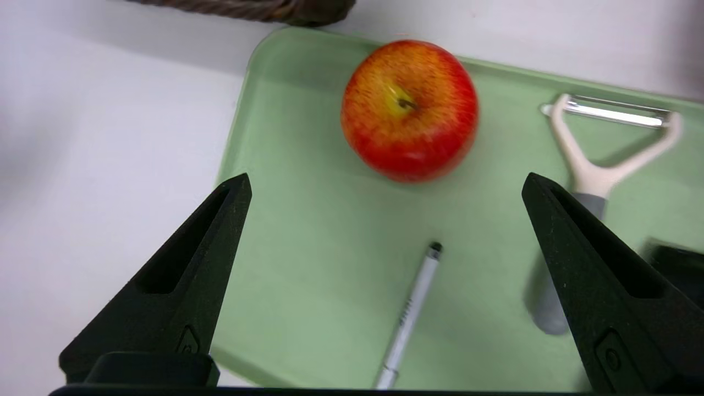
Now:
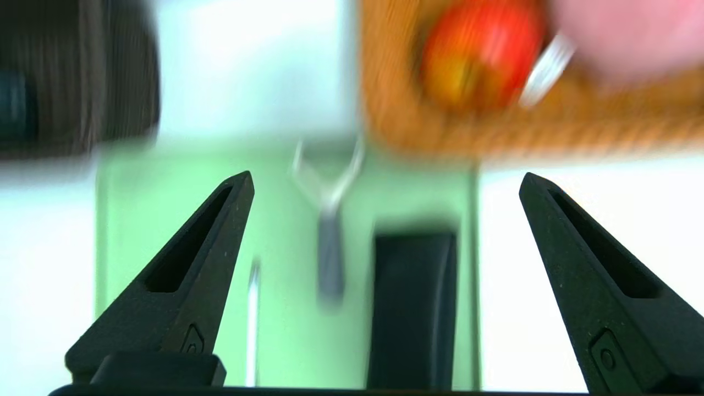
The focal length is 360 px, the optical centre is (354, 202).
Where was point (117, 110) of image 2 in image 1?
out of view
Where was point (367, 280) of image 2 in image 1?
hidden
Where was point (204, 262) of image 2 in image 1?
on the gripper
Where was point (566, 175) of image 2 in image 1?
out of view
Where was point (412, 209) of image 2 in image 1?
out of view
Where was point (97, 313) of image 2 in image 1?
hidden
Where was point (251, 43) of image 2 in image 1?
out of view
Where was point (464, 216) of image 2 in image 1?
out of view
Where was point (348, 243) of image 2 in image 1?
hidden
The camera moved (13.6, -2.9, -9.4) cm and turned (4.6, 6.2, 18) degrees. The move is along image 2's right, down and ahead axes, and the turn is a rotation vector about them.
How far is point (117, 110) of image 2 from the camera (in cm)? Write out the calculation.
Match in image 1: out of view, so can't triangulate
Depth ≈ 30.5 cm
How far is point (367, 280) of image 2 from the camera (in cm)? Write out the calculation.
Match in image 1: hidden, so can't triangulate
Depth ≈ 32.9 cm
